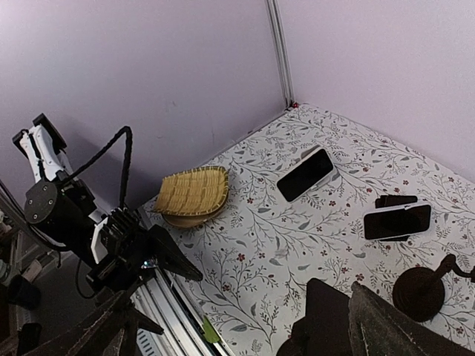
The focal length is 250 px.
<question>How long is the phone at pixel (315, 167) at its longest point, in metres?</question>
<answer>Around 0.145 m long.</answer>
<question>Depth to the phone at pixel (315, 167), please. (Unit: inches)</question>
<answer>The phone at pixel (315, 167) sits about 23.1 in away.</answer>
